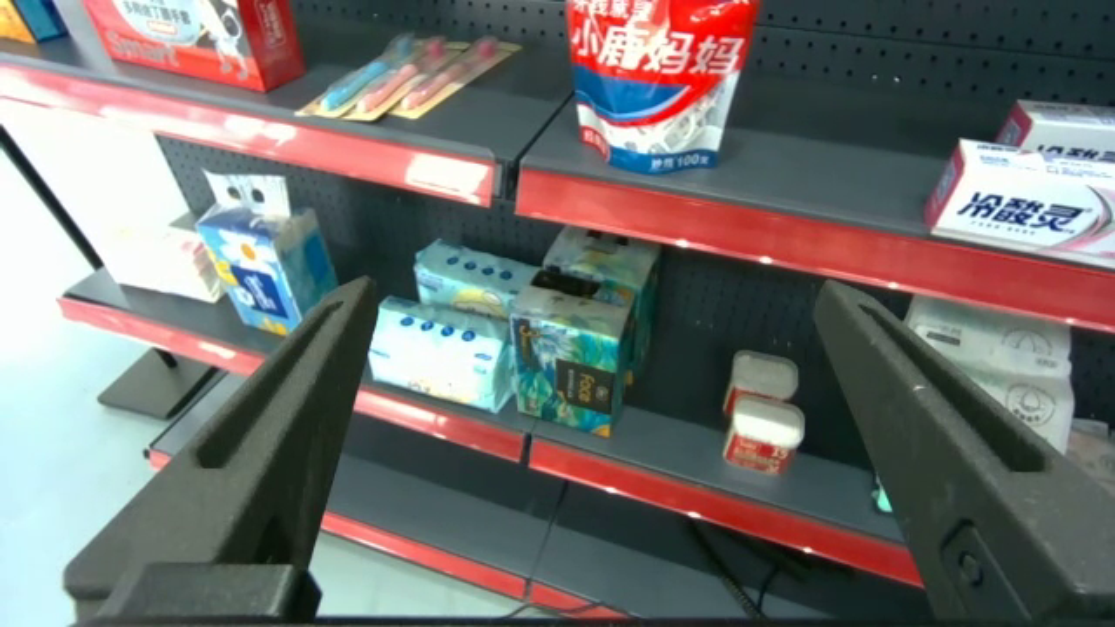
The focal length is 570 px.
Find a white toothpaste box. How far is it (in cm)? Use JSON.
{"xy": [1023, 201], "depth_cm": 38.5}
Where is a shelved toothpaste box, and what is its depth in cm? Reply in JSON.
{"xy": [215, 40], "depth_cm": 59.2}
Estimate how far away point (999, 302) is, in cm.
41.6
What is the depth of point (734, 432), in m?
0.746
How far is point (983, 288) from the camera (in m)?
0.416
